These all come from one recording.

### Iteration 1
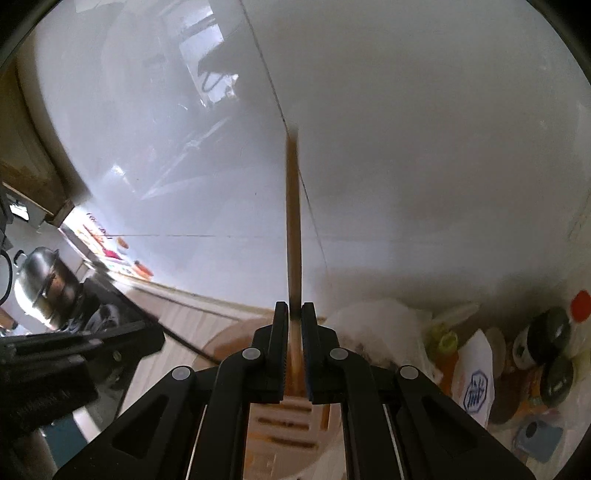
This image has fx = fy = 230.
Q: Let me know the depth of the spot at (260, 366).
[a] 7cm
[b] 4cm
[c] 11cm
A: a

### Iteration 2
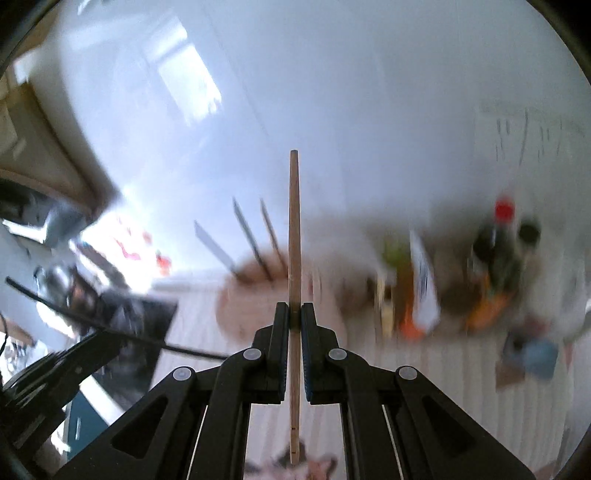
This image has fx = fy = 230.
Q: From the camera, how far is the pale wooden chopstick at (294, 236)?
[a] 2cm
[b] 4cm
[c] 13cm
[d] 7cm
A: c
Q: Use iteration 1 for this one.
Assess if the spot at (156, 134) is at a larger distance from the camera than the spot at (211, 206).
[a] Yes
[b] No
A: b

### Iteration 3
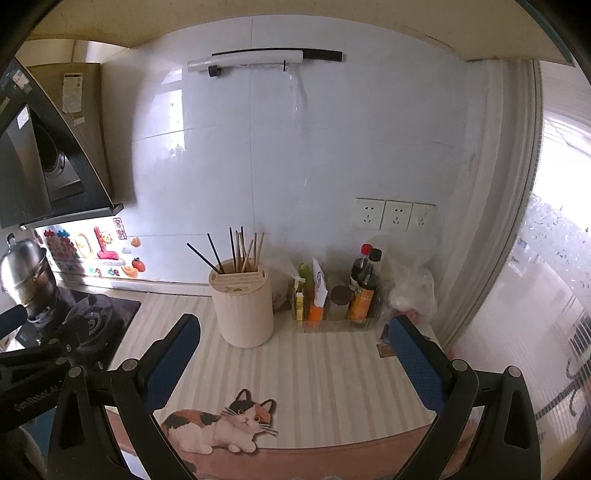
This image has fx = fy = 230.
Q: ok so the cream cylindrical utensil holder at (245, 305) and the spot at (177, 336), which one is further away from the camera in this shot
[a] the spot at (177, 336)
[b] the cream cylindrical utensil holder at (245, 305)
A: b
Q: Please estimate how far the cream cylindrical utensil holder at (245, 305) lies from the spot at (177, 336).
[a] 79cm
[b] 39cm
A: b
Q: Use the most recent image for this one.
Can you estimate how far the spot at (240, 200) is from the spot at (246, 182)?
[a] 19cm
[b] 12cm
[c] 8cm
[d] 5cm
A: d
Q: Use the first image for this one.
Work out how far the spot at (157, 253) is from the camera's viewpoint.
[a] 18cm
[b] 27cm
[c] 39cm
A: c
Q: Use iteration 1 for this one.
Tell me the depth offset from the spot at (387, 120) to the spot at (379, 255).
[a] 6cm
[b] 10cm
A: b
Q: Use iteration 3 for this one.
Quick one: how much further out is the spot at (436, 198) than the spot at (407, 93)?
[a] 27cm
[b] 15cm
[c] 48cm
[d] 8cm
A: b
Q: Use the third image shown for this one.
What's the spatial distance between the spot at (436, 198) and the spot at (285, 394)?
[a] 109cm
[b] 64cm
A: b
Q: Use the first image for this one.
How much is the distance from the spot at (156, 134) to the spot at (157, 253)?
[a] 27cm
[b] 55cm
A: a
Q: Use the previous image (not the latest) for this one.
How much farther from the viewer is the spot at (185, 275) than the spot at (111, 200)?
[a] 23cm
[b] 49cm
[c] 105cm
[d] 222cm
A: a
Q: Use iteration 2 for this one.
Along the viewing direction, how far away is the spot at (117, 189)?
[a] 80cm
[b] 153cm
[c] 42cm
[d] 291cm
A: c
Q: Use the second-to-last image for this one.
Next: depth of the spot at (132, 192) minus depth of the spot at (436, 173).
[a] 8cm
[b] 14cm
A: b
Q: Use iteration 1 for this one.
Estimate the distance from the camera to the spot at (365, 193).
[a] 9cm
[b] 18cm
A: b
